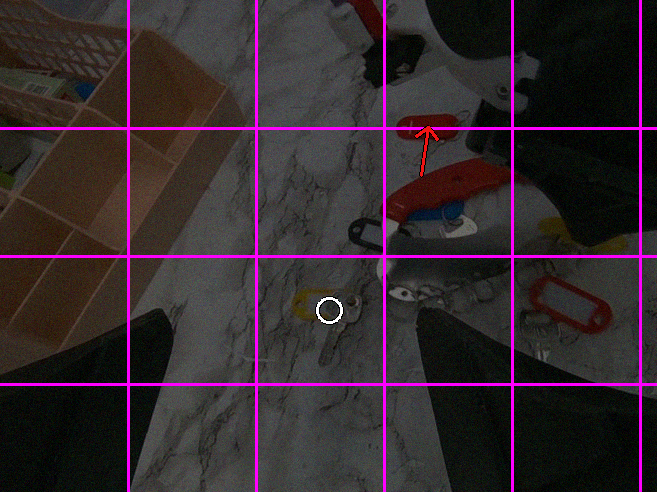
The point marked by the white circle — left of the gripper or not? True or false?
false
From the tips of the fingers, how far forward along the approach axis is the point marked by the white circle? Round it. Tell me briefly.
Estimated 8 cm.
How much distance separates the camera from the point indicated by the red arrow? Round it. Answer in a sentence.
The point indicated by the red arrow sits about 33 cm away.
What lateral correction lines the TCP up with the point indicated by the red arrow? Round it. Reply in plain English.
10 cm right to line up with the point indicated by the red arrow.
